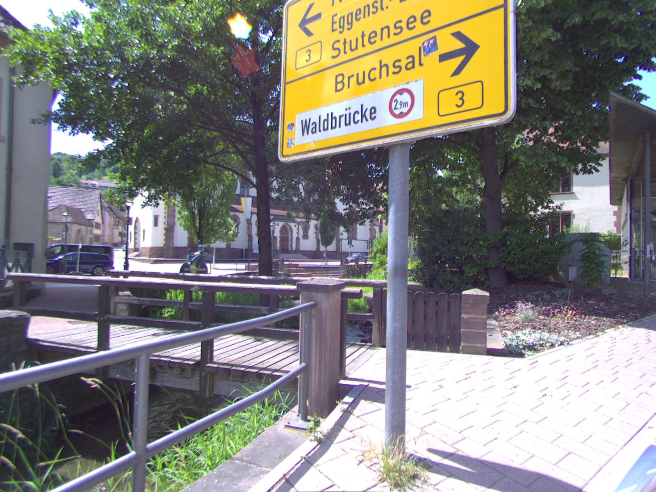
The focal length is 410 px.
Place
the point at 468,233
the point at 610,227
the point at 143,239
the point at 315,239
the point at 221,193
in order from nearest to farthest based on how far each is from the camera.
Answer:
1. the point at 468,233
2. the point at 221,193
3. the point at 610,227
4. the point at 143,239
5. the point at 315,239

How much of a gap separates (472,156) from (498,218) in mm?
5144

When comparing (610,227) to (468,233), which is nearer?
(468,233)

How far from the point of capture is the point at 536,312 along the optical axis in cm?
731

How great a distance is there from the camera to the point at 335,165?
47.5 feet

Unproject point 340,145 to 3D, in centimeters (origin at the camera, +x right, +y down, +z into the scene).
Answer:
(10, -69, 290)

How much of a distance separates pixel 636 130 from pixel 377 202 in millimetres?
8248

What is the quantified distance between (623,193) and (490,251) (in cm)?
1386

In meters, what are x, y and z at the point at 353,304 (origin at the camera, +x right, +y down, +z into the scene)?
(1.08, 2.34, 17.10)

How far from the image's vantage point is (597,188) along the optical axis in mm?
29451

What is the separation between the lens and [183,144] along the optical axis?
10.0 m

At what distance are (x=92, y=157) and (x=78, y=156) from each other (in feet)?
0.82

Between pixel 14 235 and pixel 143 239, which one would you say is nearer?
pixel 14 235

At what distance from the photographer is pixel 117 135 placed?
9.22m

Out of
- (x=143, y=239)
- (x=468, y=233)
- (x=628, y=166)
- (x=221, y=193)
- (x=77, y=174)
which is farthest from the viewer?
(x=143, y=239)

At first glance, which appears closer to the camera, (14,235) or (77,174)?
(77,174)

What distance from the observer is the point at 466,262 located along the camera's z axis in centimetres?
1422

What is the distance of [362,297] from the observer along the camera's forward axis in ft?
58.6

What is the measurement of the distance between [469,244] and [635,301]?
4428 mm

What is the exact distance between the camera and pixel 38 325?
22.9 feet

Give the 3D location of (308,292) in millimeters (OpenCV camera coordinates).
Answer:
(-1350, 3243, 29324)

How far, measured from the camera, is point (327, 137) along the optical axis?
289 centimetres

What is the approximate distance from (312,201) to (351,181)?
14.5 ft
